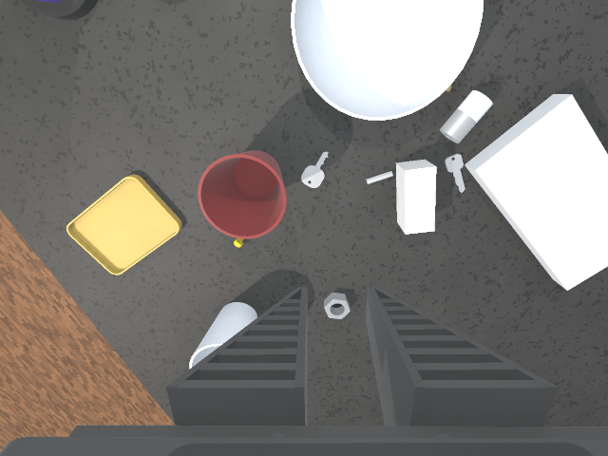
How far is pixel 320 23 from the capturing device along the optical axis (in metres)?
0.323

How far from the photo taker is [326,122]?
0.371m

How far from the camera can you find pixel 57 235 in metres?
0.434

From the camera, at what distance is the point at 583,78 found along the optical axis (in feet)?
1.146

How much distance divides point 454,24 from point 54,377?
180.2cm

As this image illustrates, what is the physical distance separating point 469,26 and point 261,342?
34.5 centimetres

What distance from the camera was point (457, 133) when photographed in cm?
34.9

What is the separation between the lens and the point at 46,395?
1.416m

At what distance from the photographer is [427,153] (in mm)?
383

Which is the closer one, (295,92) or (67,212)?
(295,92)

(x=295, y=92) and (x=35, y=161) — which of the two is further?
(x=35, y=161)

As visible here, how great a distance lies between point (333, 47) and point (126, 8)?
0.705ft

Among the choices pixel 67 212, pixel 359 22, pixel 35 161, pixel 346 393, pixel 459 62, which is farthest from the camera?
pixel 346 393

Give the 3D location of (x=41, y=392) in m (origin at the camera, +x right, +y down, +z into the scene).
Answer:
(-1.140, 0.716, 1.409)

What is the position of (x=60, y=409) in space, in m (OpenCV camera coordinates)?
(-1.089, 0.813, 1.451)

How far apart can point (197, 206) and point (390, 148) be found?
9.83 inches

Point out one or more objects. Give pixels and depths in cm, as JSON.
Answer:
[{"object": "bolt", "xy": [238, 242], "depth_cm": 42.4}, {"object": "battery", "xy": [465, 116], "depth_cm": 34.3}, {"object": "cup", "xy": [243, 194], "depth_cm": 39.8}, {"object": "key", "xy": [314, 173], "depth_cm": 39.2}, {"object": "block", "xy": [416, 196], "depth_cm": 36.4}, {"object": "bowl", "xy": [383, 51], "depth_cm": 33.9}]

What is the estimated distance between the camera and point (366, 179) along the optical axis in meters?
0.397
